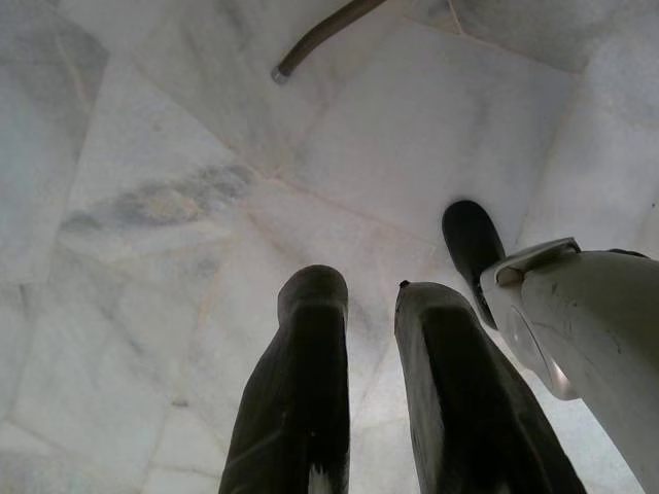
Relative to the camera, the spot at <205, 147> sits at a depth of 70.9 centimeters.
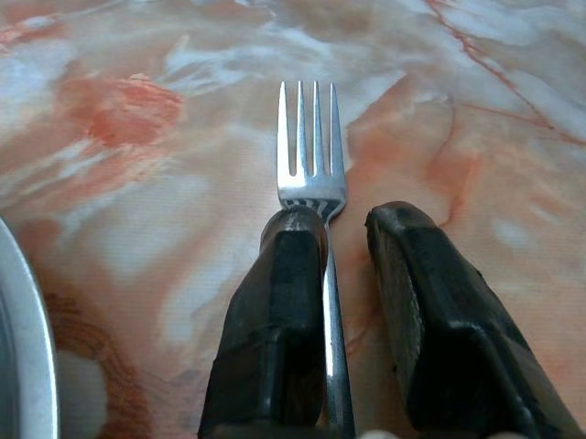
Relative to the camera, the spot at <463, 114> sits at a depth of 16.5 centimeters.
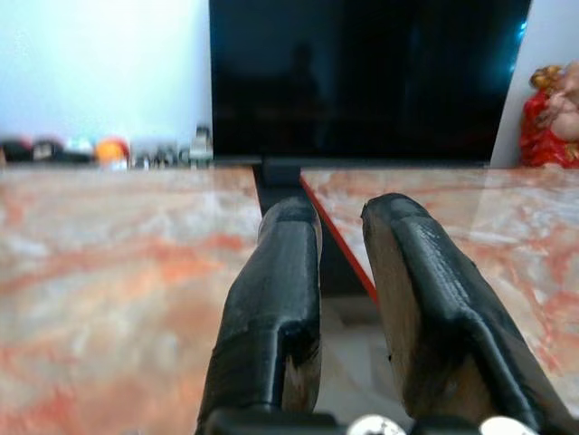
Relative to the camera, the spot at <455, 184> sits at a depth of 85.4 centimeters.
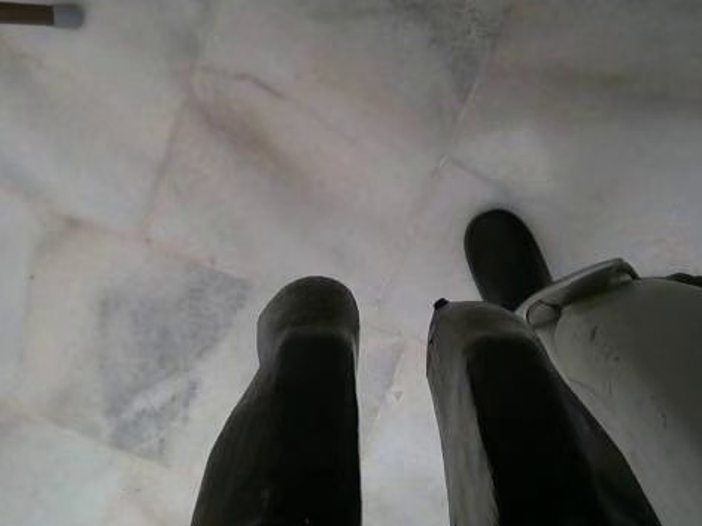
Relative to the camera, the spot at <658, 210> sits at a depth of 61.8 centimeters.
